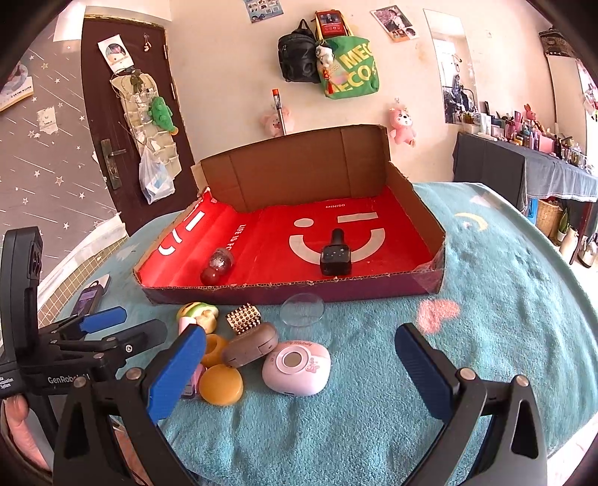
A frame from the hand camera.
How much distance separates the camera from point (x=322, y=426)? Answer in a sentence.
The distance from the camera to point (x=322, y=426) is 0.130 metres.
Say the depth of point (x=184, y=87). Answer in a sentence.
The scene depth at point (x=184, y=87) is 1.088 metres.
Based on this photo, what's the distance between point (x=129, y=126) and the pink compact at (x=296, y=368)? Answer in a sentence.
From point (x=129, y=126) to the pink compact at (x=296, y=368) it is 1.315 metres.
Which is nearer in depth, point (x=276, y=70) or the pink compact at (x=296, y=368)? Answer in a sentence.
Looking at point (x=276, y=70) and the pink compact at (x=296, y=368), the camera sits closer to the pink compact at (x=296, y=368).
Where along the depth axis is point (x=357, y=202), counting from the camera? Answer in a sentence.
The distance between the lens and point (x=357, y=202) is 0.399 metres.
